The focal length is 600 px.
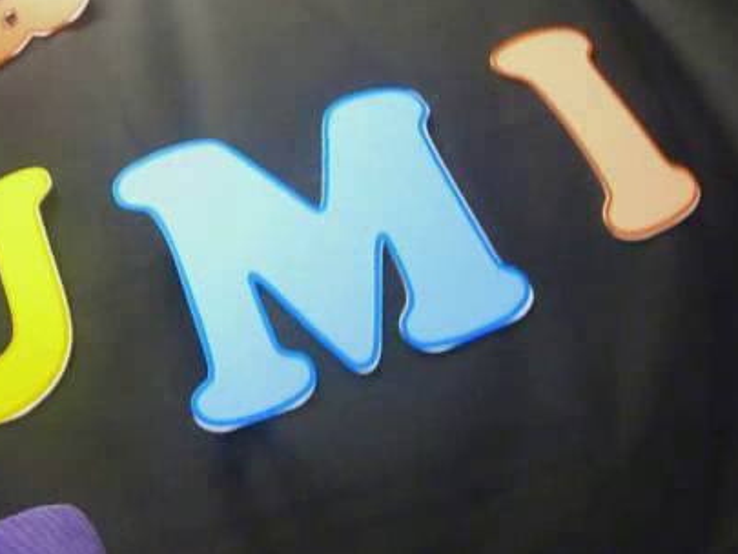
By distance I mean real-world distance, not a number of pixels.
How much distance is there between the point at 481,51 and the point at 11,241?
1.935 ft

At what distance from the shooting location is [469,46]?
622mm

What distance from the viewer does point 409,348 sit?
528 millimetres

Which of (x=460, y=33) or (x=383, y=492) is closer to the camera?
(x=383, y=492)

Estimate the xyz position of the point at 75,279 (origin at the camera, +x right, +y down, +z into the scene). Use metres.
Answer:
(-0.294, 0.000, 0.536)

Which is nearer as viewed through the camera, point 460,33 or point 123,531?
point 123,531

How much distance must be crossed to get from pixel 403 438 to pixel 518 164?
1.046 feet

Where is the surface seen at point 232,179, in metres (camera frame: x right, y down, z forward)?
(-0.129, -0.109, 0.559)

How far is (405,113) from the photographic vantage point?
59.0 cm

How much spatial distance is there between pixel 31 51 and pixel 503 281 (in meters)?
0.638

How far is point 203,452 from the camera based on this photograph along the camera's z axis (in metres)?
0.488

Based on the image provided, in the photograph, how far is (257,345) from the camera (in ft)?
1.691

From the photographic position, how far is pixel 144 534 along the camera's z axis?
0.461 metres

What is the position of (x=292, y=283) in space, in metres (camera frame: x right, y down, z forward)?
(-0.070, 0.007, 0.533)

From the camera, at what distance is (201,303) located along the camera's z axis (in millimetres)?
523

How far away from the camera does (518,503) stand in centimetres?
50.7

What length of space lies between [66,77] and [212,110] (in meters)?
0.204

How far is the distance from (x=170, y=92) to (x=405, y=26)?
0.287 meters

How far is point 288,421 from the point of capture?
501 mm

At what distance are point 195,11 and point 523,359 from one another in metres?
0.559
